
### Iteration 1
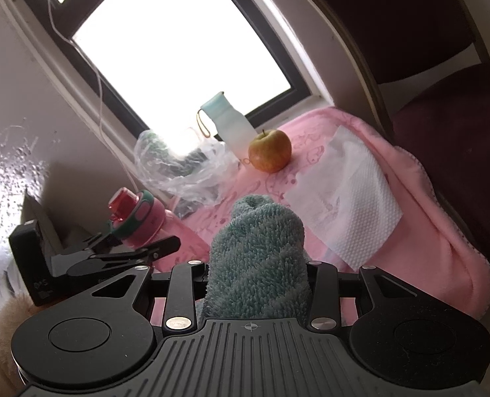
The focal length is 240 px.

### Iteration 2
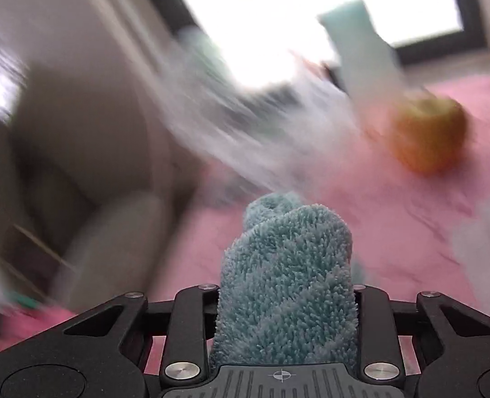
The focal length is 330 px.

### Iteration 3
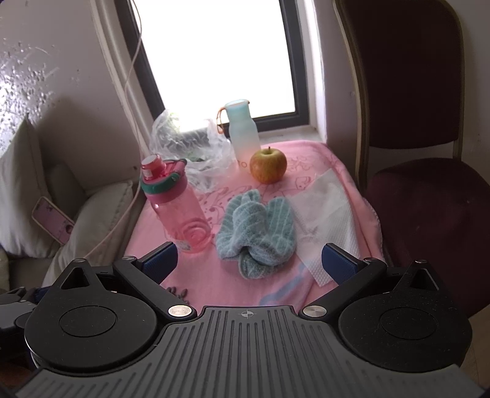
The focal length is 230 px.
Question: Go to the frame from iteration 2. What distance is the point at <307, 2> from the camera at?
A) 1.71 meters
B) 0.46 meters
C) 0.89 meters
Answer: B) 0.46 meters

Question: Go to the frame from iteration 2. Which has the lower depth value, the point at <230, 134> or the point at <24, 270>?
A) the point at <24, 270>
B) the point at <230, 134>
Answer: B) the point at <230, 134>

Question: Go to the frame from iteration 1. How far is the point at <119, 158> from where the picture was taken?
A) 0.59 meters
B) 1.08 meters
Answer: A) 0.59 meters

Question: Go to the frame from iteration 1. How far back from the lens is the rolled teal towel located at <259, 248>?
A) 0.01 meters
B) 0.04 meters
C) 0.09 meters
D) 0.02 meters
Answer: C) 0.09 meters

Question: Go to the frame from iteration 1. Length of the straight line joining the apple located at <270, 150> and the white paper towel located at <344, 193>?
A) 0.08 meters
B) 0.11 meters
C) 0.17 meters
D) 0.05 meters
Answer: C) 0.17 meters

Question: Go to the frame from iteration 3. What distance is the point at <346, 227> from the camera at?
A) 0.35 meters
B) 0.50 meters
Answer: A) 0.35 meters

